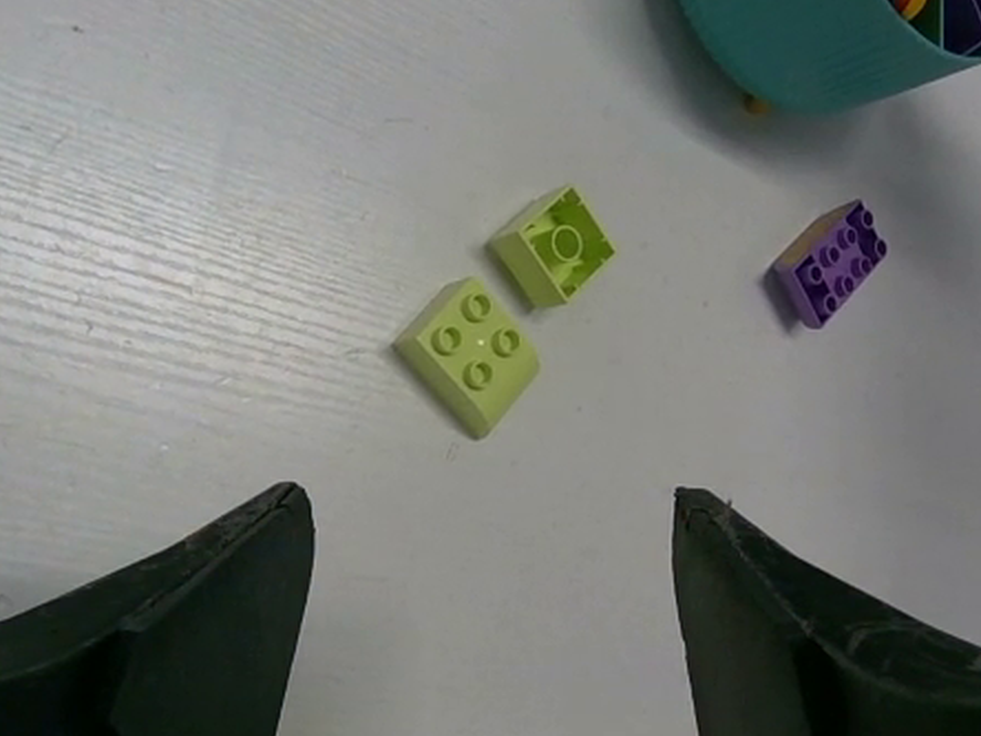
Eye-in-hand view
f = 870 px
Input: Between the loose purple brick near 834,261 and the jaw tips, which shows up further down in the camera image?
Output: In the camera image, the jaw tips appear further down.
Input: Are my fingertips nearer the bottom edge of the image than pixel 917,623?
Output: No.
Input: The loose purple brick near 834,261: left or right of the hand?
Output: The loose purple brick near 834,261? right.
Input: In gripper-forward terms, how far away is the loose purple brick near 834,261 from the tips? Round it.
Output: 9 in in the pointing direction.
